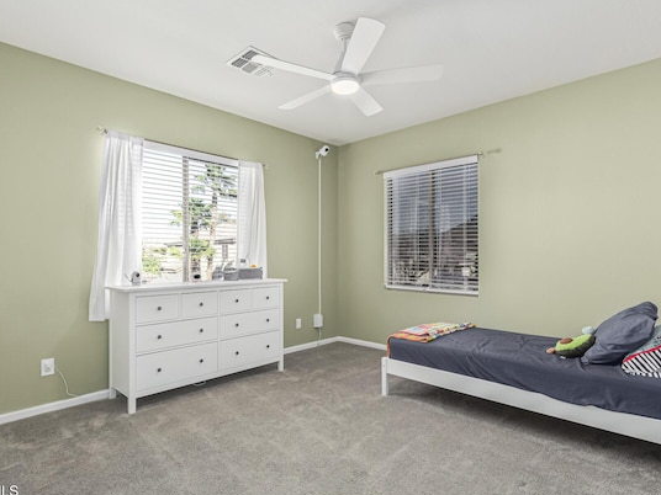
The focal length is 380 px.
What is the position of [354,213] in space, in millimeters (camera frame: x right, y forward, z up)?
(325, 5253, 462)

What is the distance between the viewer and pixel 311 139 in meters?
5.12

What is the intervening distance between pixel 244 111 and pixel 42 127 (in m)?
1.84

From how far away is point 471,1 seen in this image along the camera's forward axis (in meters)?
2.37

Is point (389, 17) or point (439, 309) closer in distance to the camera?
point (389, 17)

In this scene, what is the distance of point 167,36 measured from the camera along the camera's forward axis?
8.89 ft

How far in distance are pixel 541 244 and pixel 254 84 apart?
3039 millimetres

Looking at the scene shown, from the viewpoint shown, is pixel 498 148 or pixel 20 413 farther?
pixel 498 148

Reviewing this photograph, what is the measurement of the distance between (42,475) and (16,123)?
2.42 metres

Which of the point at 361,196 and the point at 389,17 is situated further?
the point at 361,196

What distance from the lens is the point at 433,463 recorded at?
217 cm

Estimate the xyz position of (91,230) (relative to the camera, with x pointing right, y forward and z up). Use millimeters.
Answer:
(-1984, 3169, 138)

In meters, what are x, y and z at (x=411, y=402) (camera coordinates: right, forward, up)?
(0.65, 3.09, -1.25)

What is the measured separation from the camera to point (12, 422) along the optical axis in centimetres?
272

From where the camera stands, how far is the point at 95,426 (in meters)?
2.64

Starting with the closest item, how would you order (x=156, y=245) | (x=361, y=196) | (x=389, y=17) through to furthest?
(x=389, y=17), (x=156, y=245), (x=361, y=196)

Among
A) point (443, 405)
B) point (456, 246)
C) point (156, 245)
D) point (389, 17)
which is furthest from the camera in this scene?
point (456, 246)

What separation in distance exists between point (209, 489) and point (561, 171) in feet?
12.1

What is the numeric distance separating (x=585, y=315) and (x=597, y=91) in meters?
1.94

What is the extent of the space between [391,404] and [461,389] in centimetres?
56

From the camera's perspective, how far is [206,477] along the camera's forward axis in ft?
6.70

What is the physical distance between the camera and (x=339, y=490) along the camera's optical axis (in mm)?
1921

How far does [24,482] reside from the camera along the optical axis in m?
1.98
